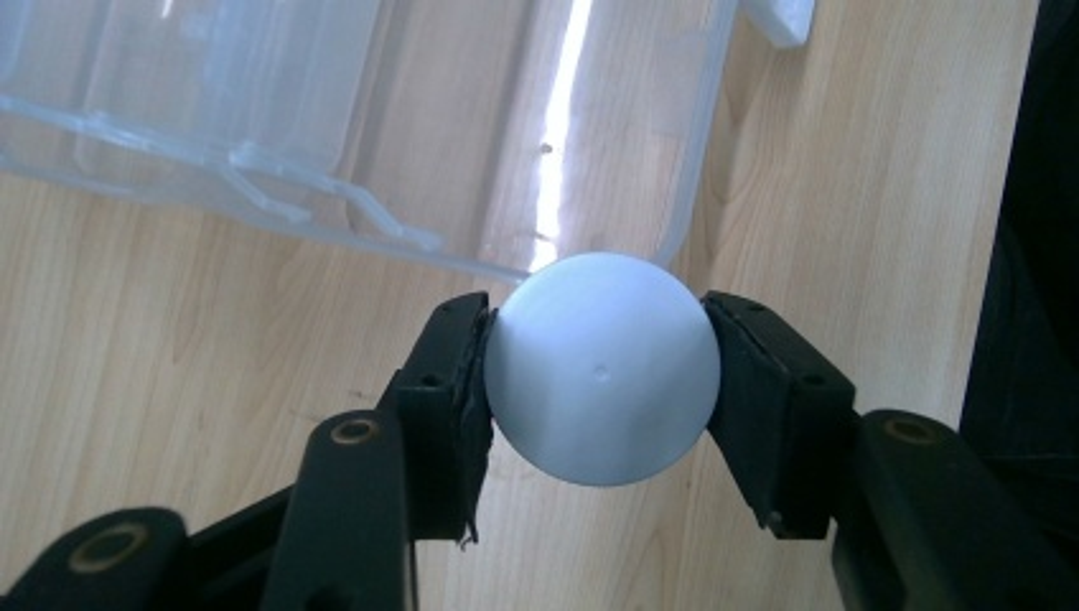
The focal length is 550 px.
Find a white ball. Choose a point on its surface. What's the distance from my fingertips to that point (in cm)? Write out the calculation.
Where the fingertips would meet: at (586, 342), depth ~ 11.4 cm
White ball: at (601, 367), depth ~ 8.1 cm
Forward = object depth - fingertip depth = 8.1 - 11.4 = -3.3 cm
Right of the fingertips ~ -0.1 cm
Down from the fingertips ~ 0.2 cm
Straight-line distance = sqrt(forward**2 + right**2 + down**2) = sqrt((-3.3)**2 + (-0.1)**2 + 0.2**2) = 3.3 cm
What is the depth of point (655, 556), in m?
0.28
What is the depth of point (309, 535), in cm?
5.2
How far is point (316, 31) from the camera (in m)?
0.32
